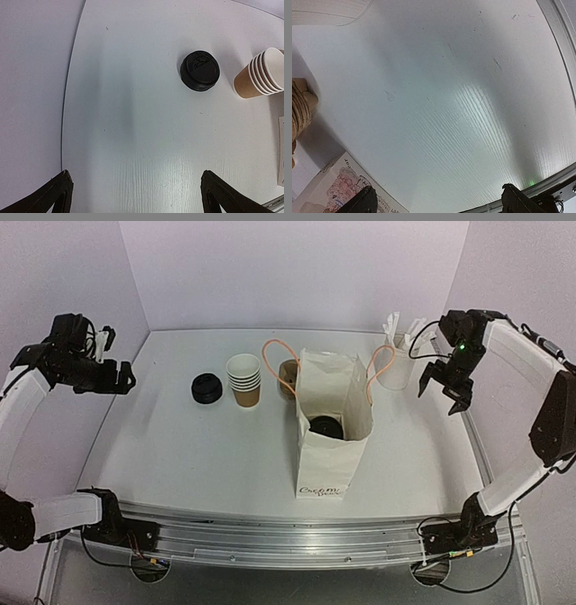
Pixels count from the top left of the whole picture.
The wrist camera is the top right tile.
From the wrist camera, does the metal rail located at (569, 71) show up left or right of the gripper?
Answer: right
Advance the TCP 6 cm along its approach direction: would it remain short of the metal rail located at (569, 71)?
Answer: yep
